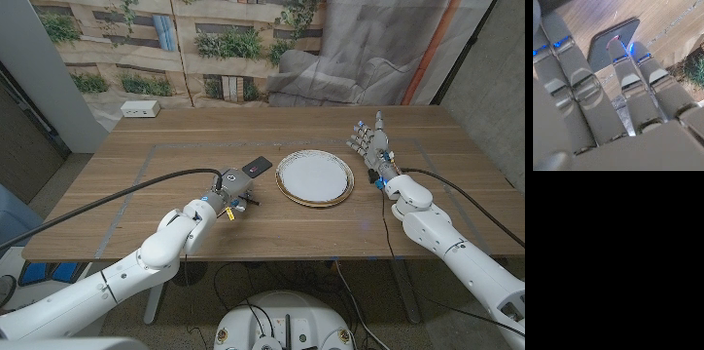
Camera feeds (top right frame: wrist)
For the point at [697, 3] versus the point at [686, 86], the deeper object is the point at [686, 86].
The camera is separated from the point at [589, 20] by 7.6 in.
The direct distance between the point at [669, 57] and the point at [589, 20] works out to 18.8 in.
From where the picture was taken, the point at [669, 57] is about 25.0 in away.
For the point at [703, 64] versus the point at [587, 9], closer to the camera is the point at [587, 9].
